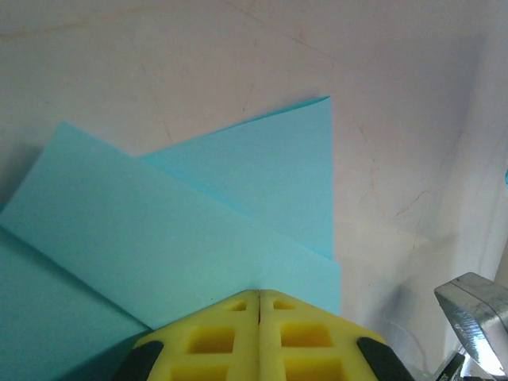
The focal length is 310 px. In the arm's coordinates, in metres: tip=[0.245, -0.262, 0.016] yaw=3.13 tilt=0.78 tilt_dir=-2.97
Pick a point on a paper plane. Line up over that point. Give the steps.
Paper plane: at (198, 213)
Going straight down, the gripper lands at: (256, 303)
Offset right in the picture ≈ -0.018 m
Offset up in the picture ≈ 0.035 m
Picture right, in the arm's axes = (cos(yaw), sin(yaw)) = (cos(3.13), sin(3.13)) = (-1.000, 0.012)
Picture up, in the arm's axes = (-sin(yaw), cos(yaw)) = (-0.012, -1.000)
Move = offset right * picture right + offset up * picture up = -0.018 * (-1.000, 0.012) + 0.035 * (-0.012, -1.000) = (0.018, -0.035) m
New position = tip + move = (0.245, -0.262) + (0.018, -0.035) = (0.263, -0.297) m
Distance to move = sqrt(0.018^2 + (-0.035)^2) = 0.039 m
Lined up before moving (within 0.02 m)? 0.039 >= 0.02, so no
